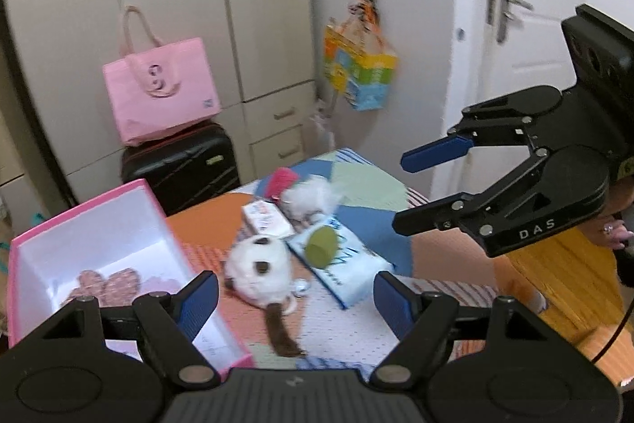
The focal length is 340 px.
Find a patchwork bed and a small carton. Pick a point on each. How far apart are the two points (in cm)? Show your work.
Patchwork bed: pixel (361, 185), depth ≈ 53.7 cm
Small carton: pixel (267, 214), depth ≈ 46.5 cm
Difference across the image ≈ 15.2 cm
Depth difference = 53.7 − 46.5 = 7.2 cm
Total distance = √(difference across the image² + depth difference²) = √(15.2² + 7.2²) = 16.8 cm
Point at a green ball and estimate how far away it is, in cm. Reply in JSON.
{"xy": [321, 248], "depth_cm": 37.9}
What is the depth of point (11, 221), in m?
0.960
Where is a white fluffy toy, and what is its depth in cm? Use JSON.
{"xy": [311, 195], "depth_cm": 45.0}
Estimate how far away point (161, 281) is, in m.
0.400
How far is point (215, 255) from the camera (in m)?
0.438
